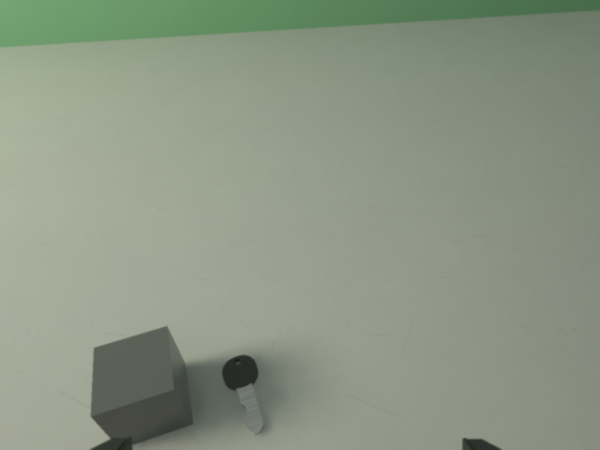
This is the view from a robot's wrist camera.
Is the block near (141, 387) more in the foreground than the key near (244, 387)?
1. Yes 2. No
1. Yes

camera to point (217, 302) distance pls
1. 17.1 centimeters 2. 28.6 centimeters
2. 28.6 centimeters

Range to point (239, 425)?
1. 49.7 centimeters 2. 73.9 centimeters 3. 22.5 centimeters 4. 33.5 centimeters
3. 22.5 centimeters

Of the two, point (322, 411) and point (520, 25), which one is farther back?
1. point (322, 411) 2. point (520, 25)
2. point (520, 25)

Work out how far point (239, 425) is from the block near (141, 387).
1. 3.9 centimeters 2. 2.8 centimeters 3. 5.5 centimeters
3. 5.5 centimeters

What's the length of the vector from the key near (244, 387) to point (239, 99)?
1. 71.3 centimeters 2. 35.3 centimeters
2. 35.3 centimeters

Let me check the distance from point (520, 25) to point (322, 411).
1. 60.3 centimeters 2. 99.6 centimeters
1. 60.3 centimeters

